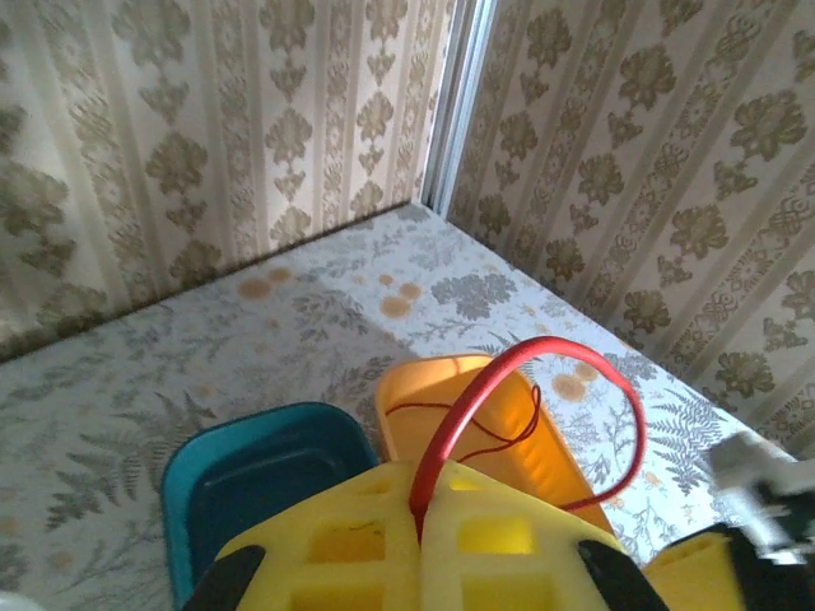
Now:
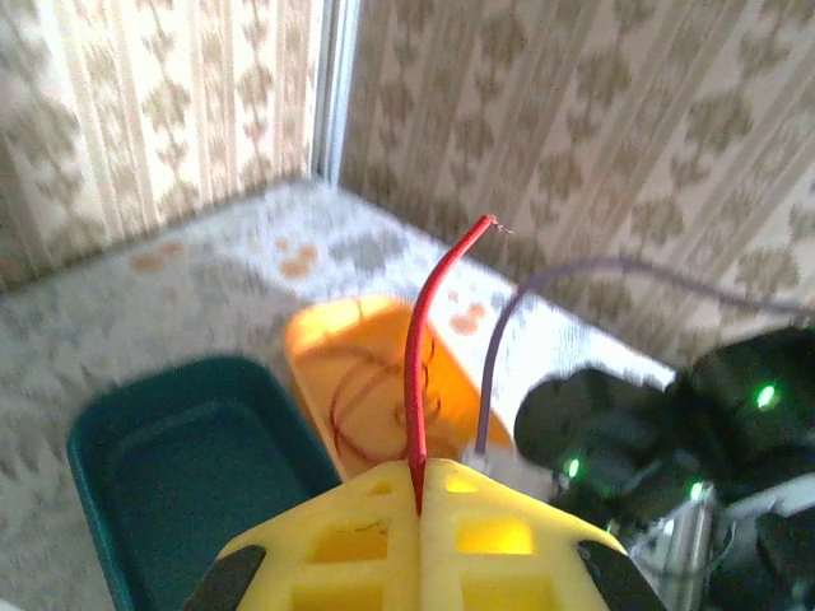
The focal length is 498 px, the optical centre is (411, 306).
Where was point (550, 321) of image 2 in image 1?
[670, 392]
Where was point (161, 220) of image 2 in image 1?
[272, 247]
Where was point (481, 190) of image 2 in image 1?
[603, 237]
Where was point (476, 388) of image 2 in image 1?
[580, 477]
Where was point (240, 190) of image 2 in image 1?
[349, 220]
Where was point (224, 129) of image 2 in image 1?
[341, 159]
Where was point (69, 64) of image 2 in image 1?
[205, 103]
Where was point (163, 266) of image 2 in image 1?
[269, 294]
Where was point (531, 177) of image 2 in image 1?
[663, 230]
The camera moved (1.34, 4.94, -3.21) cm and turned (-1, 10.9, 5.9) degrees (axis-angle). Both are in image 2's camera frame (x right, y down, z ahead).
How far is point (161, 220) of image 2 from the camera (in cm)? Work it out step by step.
Match in image 1: (272, 247)
Lens distortion: small
With the camera's turn undone = (272, 247) rotated by (1, -10.9, -5.9) degrees = (156, 254)
Disparity in y = 254 - 220 = 34 px
Pixels from centre = 254 - 306 = -52 px
Depth = (focal length × move down - pixels from centre × move ahead) / disparity = (498 × 4.94 - (-52) × (-3.21)) / 34 = (2460.12 - 166.92) / 34 = 2293.2 / 34 = 67.4 cm
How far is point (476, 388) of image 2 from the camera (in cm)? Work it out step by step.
Match in image 1: (580, 477)
Lens distortion: small
With the camera's turn undone = (580, 477) rotated by (1, -10.9, -5.9) degrees = (494, 447)
Disparity in y = 447 - 388 = 59 px
Pixels from centre = 447 - 306 = 141 px
Depth = (focal length × move down - pixels from centre × move ahead) / disparity = (498 × 4.94 - 141 × (-3.21)) / 59 = (2460.12 - (-452.61)) / 59 = 2912.73 / 59 = 49.4 cm
